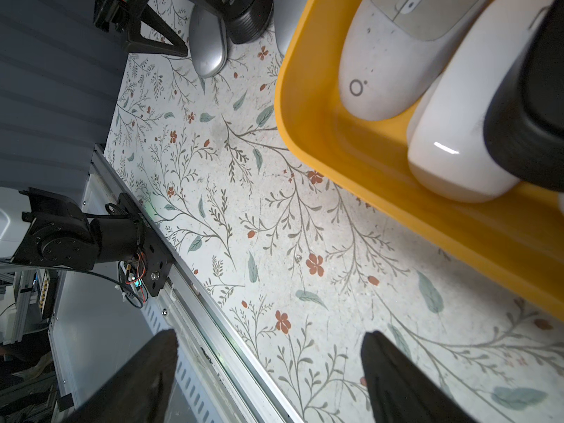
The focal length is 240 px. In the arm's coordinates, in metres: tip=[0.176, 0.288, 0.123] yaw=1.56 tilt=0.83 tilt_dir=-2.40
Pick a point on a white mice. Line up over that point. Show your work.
White mice: pixel (452, 165)
Spot straight below the gripper: (360, 291)
Offset right in the image ≈ 0.062 m
Offset up in the image ≈ 0.078 m
Image right, in the arm's axes = (cos(yaw), sin(yaw)) = (cos(1.56), sin(1.56)) = (0.011, 1.000)
Image up, in the arm's axes = (-sin(yaw), cos(yaw)) = (-1.000, 0.011)
Move = offset right * image right + offset up * image up = 0.062 * (0.011, 1.000) + 0.078 * (-1.000, 0.011) = (-0.077, 0.063) m
New position = tip + move = (0.176, 0.288) + (-0.077, 0.063) = (0.099, 0.351) m
Distance to move = sqrt((-0.077)^2 + 0.063^2) = 0.099 m
Already lined up (within 0.02 m)? 0.099 >= 0.02, so no
